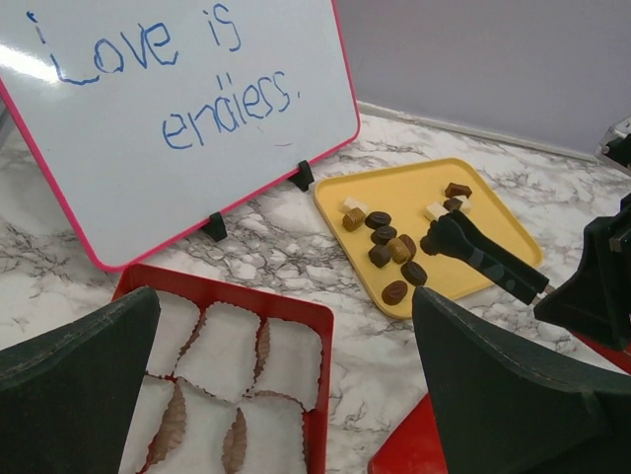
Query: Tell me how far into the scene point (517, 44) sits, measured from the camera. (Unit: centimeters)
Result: Roughly 69.4 centimetres.
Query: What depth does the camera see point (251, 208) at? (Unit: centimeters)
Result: Looks like 53.7 centimetres.
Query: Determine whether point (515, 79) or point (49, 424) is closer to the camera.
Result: Point (49, 424) is nearer.
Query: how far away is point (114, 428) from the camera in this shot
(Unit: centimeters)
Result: Close to 11.1 centimetres.
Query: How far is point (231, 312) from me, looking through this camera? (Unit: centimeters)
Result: It's about 42.3 centimetres away.
